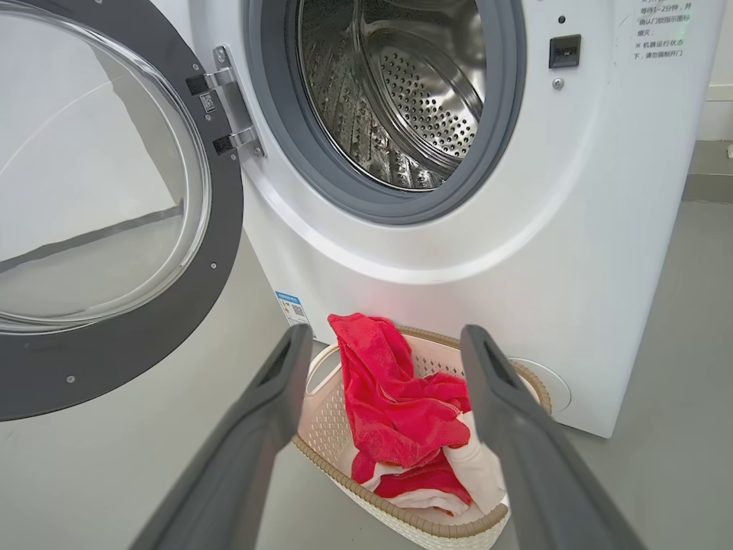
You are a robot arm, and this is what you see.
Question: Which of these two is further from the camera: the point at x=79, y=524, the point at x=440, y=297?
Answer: The point at x=79, y=524 is the farther one.

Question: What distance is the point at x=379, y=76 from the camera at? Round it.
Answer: The camera is 65 cm from the point at x=379, y=76.

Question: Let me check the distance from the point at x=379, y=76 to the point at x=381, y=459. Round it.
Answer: About 60 cm apart.

